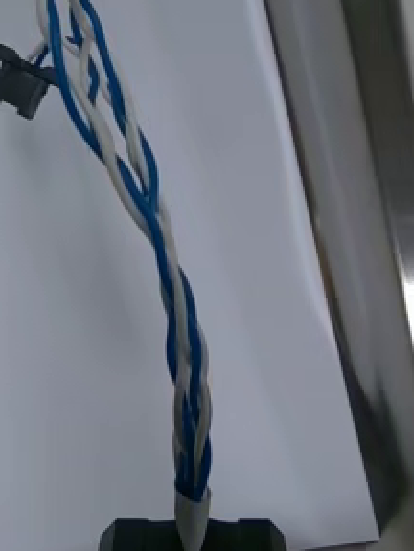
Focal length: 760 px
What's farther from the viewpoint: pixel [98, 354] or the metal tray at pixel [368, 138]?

pixel [98, 354]

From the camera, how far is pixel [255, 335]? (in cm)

20.1 cm

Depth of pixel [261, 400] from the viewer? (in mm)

208 mm

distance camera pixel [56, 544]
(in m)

0.219 m

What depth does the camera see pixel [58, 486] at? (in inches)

8.3 in

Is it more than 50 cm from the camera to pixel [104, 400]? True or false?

false

